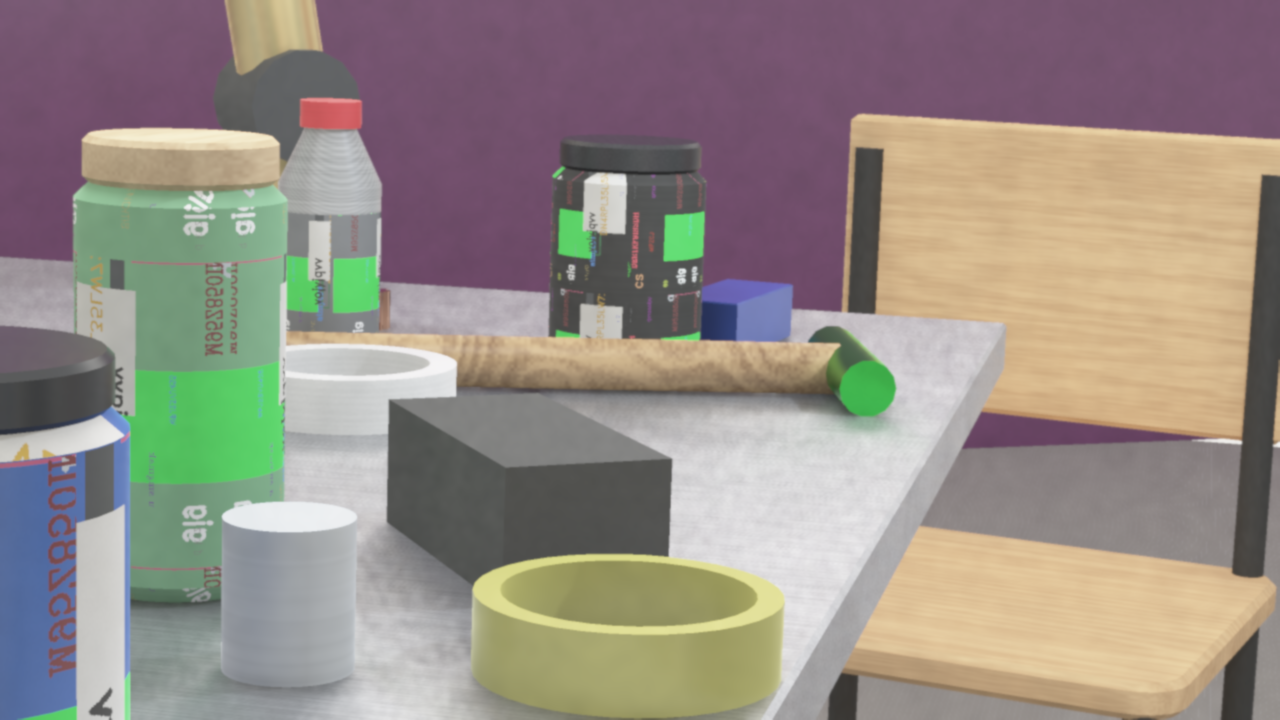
**Where along the depth axis is the jar @ (627, 238), counting from the camera, in m?**
1.23

**Find how much deeper the point at (1189, 592) is than the cylinder @ (288, 593) in this image. [m]**
1.44

**which of the point at (746, 275) and the bottle @ (332, 223) does the camera see from farther away**
point at (746, 275)

